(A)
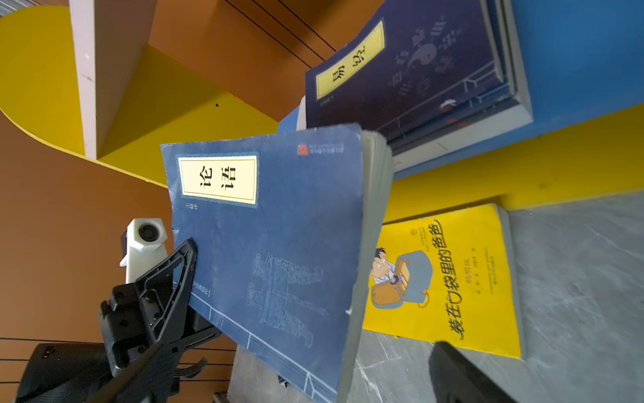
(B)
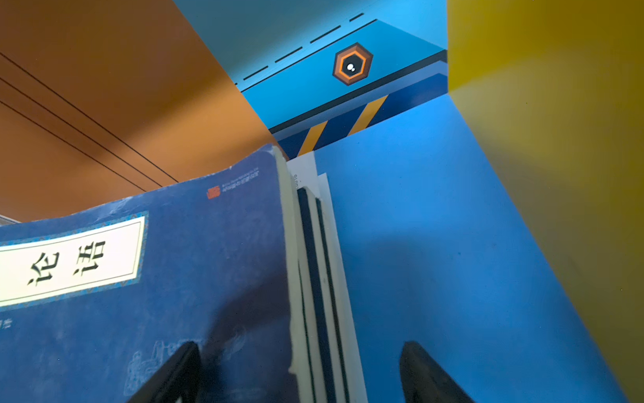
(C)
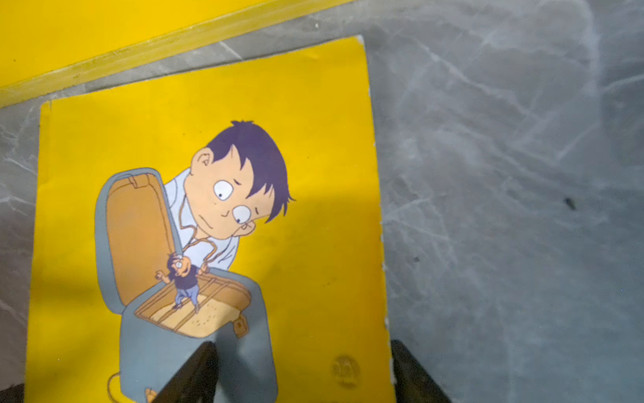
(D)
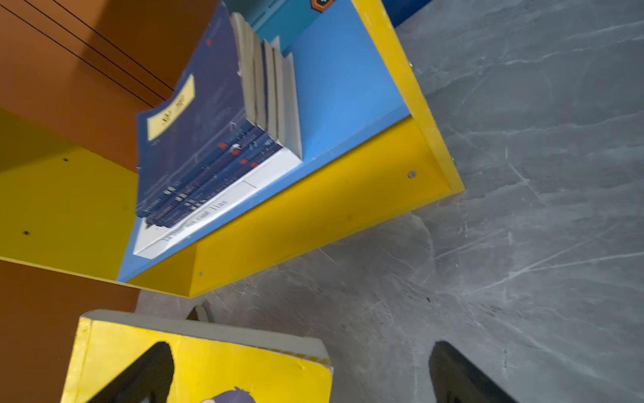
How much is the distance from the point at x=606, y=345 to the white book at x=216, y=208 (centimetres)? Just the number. 32.6
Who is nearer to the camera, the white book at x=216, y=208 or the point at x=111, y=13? white book at x=216, y=208
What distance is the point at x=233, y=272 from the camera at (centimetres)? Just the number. 44.2
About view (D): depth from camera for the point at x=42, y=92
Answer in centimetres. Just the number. 51.3
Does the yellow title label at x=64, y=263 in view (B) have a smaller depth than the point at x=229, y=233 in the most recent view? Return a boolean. True
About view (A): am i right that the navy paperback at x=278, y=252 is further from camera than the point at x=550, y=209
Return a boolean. False
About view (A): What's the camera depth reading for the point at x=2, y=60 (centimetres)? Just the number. 28.7
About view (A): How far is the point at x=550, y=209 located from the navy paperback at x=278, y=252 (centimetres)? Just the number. 29.2
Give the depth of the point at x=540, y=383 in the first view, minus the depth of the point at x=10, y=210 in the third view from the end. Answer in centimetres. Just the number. -21.4
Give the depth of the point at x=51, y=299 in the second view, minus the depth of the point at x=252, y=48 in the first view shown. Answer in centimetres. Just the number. -46.3
